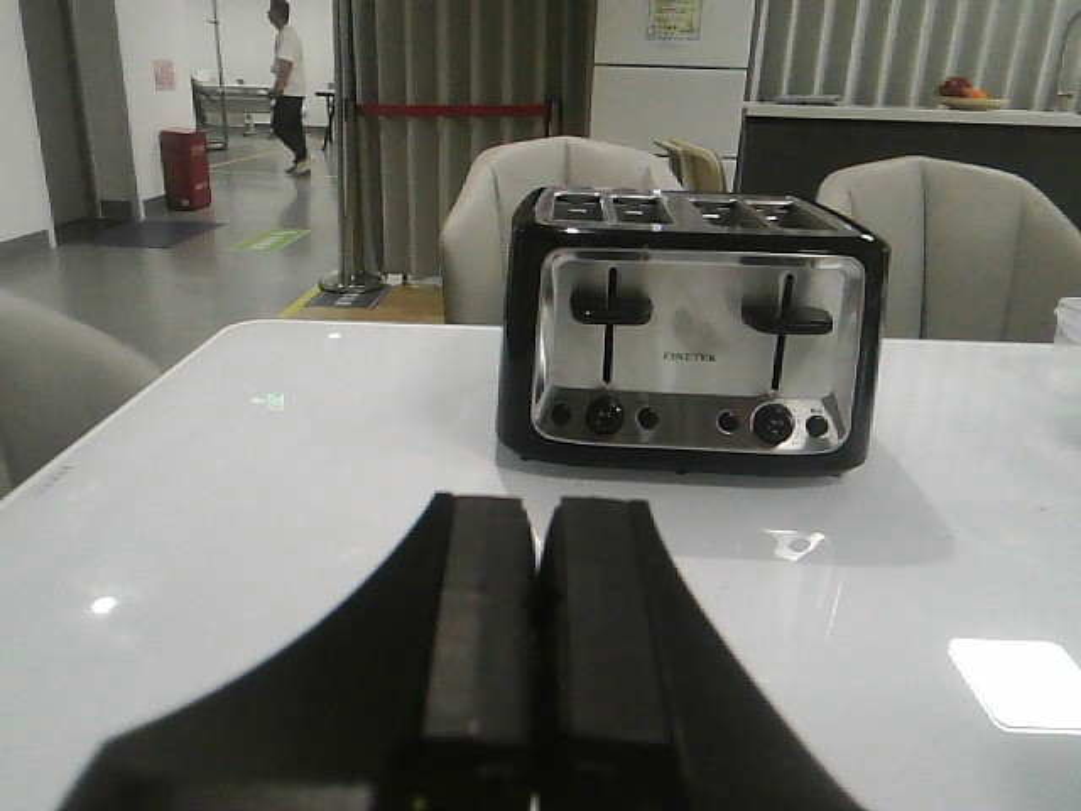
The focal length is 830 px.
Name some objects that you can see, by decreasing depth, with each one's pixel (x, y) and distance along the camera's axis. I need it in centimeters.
beige chair: [477, 227]; 141.5 cm
beige chair: [978, 252]; 137.4 cm
beige chair: [59, 375]; 68.4 cm
black and silver toaster: [673, 330]; 55.9 cm

